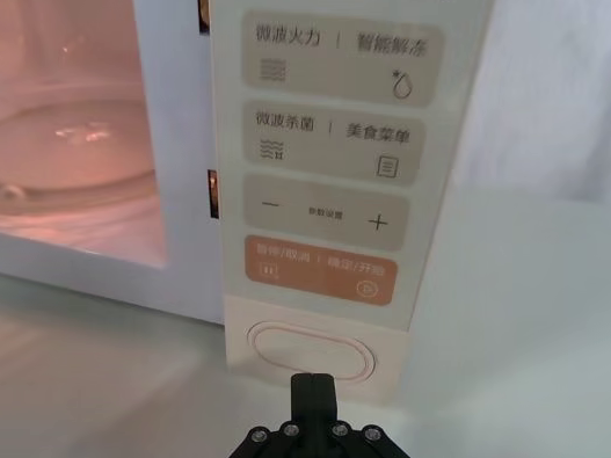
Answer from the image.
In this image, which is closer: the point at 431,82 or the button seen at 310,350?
The point at 431,82
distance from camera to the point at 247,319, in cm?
Approx. 20.1 centimeters
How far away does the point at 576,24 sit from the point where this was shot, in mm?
Approx. 414 millimeters
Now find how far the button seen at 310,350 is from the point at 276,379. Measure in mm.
Approx. 30 millimeters
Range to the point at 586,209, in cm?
Approx. 42.6 centimeters
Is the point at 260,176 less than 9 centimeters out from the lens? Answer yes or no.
No
